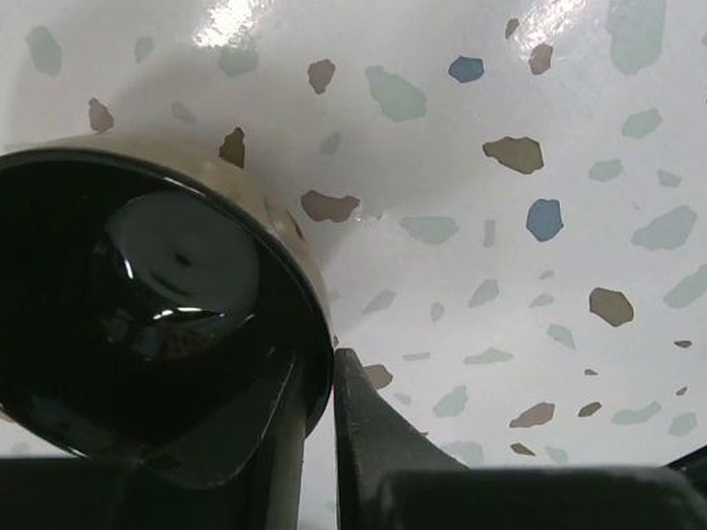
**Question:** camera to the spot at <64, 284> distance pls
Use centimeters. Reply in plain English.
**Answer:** In camera coordinates, the spot at <64, 284> has a depth of 16.7cm.

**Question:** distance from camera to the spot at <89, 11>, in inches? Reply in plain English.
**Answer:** Relative to the camera, the spot at <89, 11> sits at a depth of 6.1in.

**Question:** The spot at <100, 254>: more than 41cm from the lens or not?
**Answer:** Nope

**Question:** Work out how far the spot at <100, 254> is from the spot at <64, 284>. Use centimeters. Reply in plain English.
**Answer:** Measured point to point, the spot at <100, 254> and the spot at <64, 284> are 1.5cm apart.

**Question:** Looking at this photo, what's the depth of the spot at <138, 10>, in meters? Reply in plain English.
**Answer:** The range from the camera to the spot at <138, 10> is 0.153m.

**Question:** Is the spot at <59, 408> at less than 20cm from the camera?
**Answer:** Yep

